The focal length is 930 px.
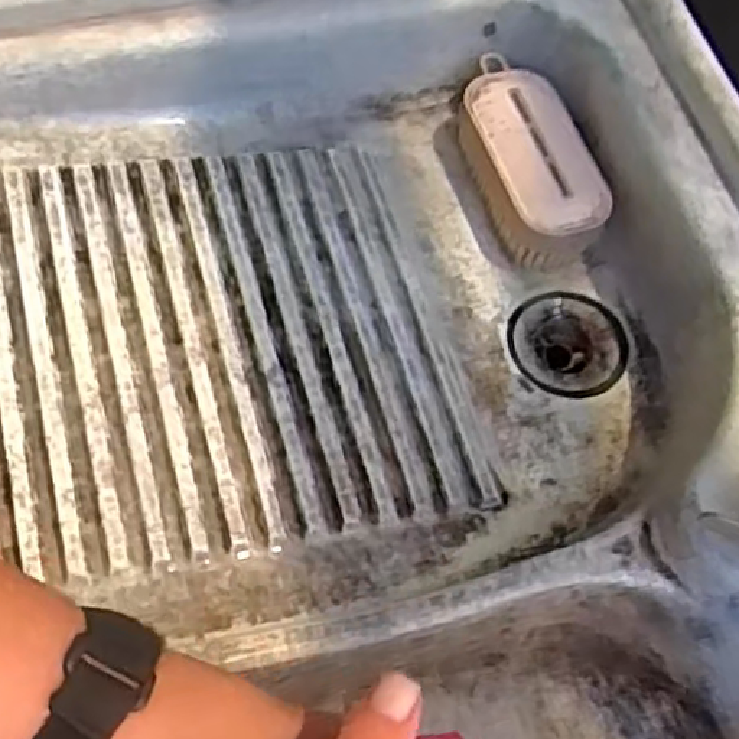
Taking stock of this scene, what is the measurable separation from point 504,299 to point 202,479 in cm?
21.2

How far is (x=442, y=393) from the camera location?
19.94 inches

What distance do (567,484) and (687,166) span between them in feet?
0.601

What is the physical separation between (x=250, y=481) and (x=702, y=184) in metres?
0.286

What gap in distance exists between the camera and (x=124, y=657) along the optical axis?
0.270 m

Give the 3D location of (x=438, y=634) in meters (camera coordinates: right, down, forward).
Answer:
(0.034, 0.131, 0.450)

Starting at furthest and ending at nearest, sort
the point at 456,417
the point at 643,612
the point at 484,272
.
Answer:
the point at 484,272 → the point at 456,417 → the point at 643,612

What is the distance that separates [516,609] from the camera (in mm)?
445

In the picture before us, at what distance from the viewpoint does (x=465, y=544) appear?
0.464 meters

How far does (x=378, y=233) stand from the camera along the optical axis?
1.819 ft

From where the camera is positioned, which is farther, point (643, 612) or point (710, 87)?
point (710, 87)

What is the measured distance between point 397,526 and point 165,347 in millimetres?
152

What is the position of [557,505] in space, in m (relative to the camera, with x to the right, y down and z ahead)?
(0.099, 0.072, 0.489)

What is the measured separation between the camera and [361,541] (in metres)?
0.450

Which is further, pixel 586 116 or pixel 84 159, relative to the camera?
pixel 586 116

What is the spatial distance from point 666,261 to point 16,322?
350 millimetres

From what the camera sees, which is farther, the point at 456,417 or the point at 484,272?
the point at 484,272

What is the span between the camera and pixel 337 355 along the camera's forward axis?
0.502 m

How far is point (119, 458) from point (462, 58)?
0.334 m

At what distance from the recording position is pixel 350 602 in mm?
432

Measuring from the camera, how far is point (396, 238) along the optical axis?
1.822ft

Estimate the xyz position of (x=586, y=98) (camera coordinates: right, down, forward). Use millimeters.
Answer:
(132, -164, 589)

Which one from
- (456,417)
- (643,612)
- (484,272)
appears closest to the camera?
(643,612)
